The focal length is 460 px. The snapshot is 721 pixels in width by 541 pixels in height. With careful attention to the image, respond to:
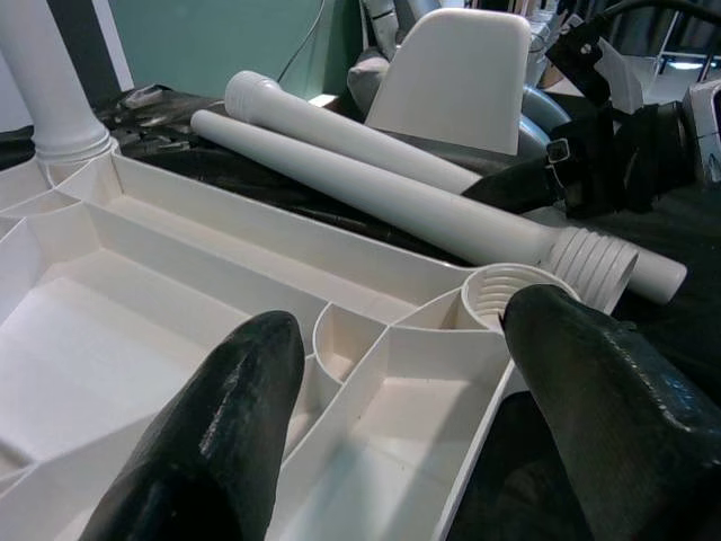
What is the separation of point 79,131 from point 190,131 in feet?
0.442

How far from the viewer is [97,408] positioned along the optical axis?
212 millimetres

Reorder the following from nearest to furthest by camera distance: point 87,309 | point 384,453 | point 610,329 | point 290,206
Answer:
point 610,329 → point 384,453 → point 87,309 → point 290,206

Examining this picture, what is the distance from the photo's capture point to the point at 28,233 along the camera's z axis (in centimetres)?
28.3

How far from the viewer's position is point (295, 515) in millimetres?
169

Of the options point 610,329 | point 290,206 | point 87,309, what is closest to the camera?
point 610,329

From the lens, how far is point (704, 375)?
0.238 meters

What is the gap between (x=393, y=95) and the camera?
0.951 m

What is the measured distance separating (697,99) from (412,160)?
0.176 m

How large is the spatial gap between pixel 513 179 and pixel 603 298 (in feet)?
0.295

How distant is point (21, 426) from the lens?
0.204 metres

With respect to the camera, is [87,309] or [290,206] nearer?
[87,309]

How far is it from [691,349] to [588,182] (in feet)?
0.361

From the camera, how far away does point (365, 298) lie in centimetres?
28.1

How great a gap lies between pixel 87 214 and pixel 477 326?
264 millimetres

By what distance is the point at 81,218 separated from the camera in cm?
30.5

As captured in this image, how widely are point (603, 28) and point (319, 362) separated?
228 millimetres

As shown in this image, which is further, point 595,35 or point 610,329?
point 595,35

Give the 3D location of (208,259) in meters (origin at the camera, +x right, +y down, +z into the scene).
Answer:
(-0.088, -0.005, 0.261)

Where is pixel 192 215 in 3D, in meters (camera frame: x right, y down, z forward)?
(-0.134, -0.041, 0.356)

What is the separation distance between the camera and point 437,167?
0.335 metres

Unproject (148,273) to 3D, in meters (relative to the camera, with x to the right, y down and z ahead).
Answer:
(-0.137, 0.003, 0.291)

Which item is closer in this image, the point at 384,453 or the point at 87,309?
the point at 384,453
